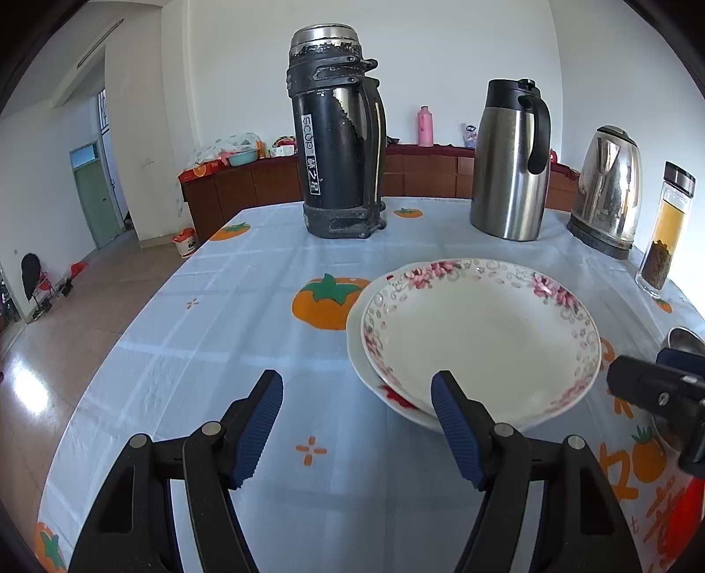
[request] Point (249, 258) vs point (212, 230), which is nearer the lens?
[reply] point (249, 258)
[request] Point (201, 337) vs point (265, 162), which is nearer the lens?
[reply] point (201, 337)
[request] Point (370, 267) vs point (415, 165), which is nearer the lens?
[reply] point (370, 267)
[request] Can you tell how far point (447, 373) is from the camera? Use cm.
[reply] about 11.2 cm
[request] Estimate the real-world distance between point (265, 162) and point (447, 373). Use cm.
[reply] about 223.3 cm
